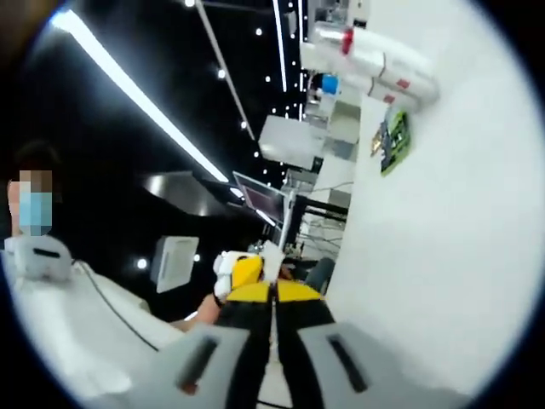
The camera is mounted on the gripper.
distance camera to the spot at x=354, y=215: 0.43 meters.
distance camera to the spot at x=351, y=286: 0.30 meters.
distance camera to the spot at x=171, y=208: 2.61 meters.
distance camera to the spot at x=180, y=312: 3.17 meters.
distance camera to the spot at x=288, y=123: 4.61 meters.
distance camera to the spot at x=179, y=74: 1.82 meters.
